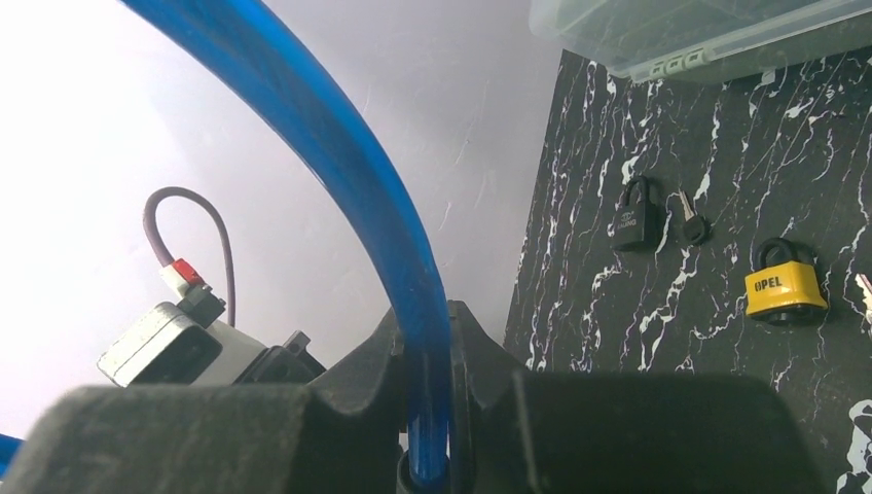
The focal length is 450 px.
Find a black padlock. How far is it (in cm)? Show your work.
Position in the image: (637, 218)
Edges: (617, 213), (658, 213)
Apparent span = 658 - 617 = 41 px
Actual span ≈ 4.6 cm
Depth = focal length * actual span / apparent span = 450 * 4.6 / 41 = 50.5 cm
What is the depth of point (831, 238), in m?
0.329
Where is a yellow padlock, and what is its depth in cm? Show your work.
Position in the image: (786, 301)
Edges: (784, 238), (787, 324)
Apparent span = sqrt((787 - 784)^2 + (324 - 238)^2) = 86 px
Actual span ≈ 6.7 cm
Depth = focal length * actual span / apparent span = 450 * 6.7 / 86 = 35.1 cm
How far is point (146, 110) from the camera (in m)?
0.706
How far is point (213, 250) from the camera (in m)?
0.776
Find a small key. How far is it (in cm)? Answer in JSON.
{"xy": [694, 228], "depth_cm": 44.8}
